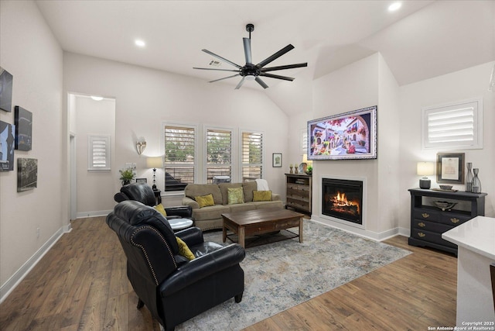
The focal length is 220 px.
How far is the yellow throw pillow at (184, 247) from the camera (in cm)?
195.0
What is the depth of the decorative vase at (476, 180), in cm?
333.8
